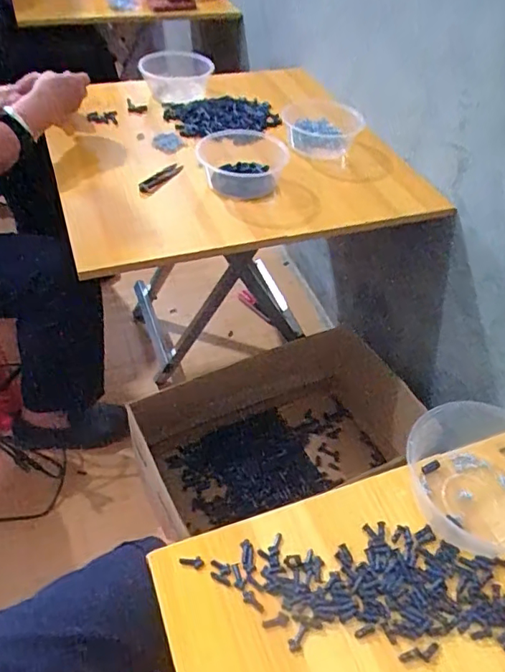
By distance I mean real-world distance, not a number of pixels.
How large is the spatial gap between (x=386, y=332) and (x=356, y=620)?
2.521ft

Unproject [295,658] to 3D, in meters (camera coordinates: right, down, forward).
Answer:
(0.033, 0.247, 0.407)

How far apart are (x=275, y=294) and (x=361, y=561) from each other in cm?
86.5

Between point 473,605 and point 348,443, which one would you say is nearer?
point 473,605

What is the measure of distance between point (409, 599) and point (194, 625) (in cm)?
17.7

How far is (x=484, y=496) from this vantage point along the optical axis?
0.509 m

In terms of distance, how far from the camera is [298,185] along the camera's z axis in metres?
0.857

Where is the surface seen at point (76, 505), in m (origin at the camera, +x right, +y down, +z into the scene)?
(-0.340, 0.328, 1.029)

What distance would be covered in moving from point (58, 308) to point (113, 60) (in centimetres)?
149.6

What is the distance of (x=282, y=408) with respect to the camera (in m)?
1.140

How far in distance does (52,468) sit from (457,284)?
852 millimetres

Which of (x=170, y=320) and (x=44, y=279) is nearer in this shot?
(x=44, y=279)

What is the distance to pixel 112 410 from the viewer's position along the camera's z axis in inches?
43.74

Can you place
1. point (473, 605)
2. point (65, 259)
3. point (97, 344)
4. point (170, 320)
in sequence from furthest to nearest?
point (170, 320)
point (97, 344)
point (65, 259)
point (473, 605)

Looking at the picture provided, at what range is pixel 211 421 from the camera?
3.643ft

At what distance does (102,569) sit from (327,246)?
1.073 meters

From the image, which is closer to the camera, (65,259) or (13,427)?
(65,259)

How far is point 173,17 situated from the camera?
4.995 ft

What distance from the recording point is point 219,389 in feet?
3.641

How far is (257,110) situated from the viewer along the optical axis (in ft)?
3.505

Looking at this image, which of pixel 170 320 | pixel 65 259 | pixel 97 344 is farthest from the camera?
pixel 170 320

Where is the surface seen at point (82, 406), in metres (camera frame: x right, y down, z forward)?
(-0.352, 0.146, 1.098)

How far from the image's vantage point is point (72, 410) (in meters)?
1.099
